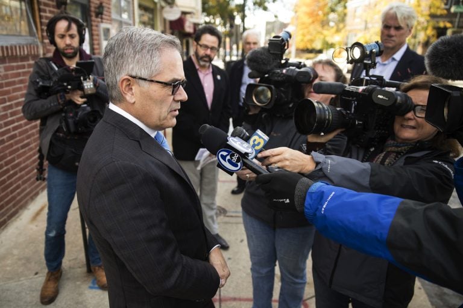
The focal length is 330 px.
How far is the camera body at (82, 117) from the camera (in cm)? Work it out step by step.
Opposite edges: (61, 116), (101, 116)
True size ~ 29.1 cm
Size in pixels = 101 - 61 = 40 px
Distance from the camera = focal length * true size / size in pixels = 330 * 29.1 / 40 = 240.1 cm
